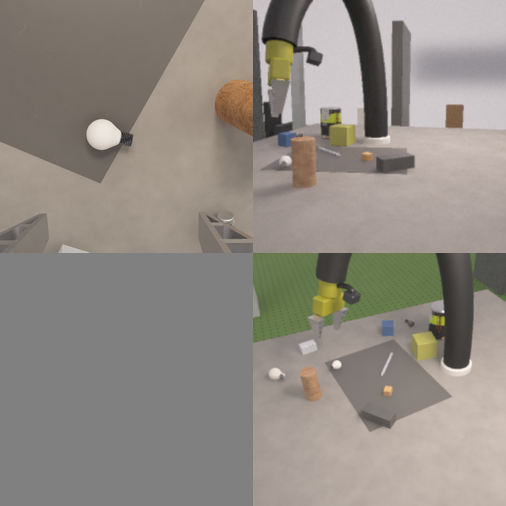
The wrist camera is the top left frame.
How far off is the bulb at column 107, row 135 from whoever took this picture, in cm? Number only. 22.2
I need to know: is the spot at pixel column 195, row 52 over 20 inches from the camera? no
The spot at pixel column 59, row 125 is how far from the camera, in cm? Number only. 24.0
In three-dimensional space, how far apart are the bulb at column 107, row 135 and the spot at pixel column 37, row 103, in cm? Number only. 6.7
